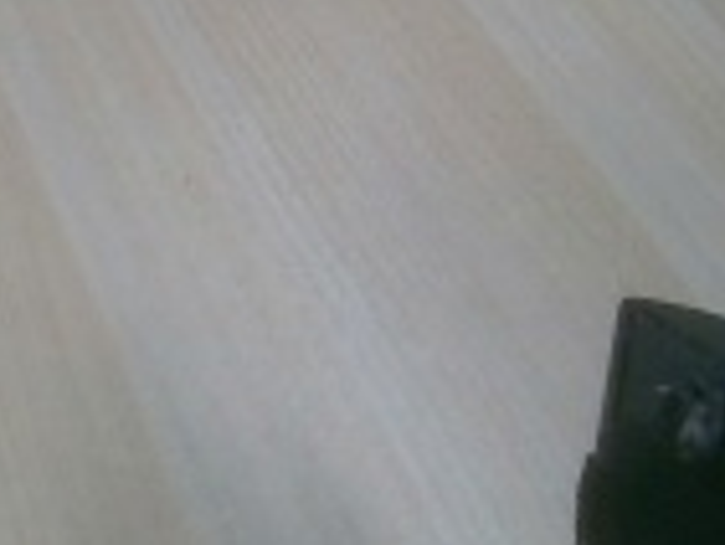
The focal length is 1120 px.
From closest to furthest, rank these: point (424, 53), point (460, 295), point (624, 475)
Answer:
point (624, 475), point (460, 295), point (424, 53)

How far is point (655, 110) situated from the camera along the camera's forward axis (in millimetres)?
195

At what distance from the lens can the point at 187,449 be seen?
0.505 ft

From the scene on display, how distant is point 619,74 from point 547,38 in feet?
0.043

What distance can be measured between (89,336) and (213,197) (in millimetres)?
31

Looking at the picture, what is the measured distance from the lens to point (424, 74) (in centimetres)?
19.6

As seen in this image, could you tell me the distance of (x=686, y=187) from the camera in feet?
0.612

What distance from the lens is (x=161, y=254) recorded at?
6.73 inches

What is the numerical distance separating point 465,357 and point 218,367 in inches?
1.37

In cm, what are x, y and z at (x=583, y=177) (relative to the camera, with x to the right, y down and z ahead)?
(3.3, -1.5, 18.6)

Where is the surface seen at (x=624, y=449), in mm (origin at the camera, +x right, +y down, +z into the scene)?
(21, 15, 101)

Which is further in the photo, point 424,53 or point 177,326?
point 424,53

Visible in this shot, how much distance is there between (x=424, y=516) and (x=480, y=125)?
0.068 m

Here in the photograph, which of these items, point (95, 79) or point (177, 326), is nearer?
point (177, 326)

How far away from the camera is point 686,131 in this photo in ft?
0.632

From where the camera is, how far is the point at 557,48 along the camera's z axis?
0.201 metres

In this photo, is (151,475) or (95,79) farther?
(95,79)

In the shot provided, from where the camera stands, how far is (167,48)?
194 millimetres

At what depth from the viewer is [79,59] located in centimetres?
19.1

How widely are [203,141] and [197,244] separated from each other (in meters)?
0.020

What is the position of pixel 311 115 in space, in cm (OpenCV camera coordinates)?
(-0.9, -2.6, 18.8)

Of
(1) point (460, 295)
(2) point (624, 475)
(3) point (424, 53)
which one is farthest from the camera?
(3) point (424, 53)

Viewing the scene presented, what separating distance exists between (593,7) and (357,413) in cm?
8.9
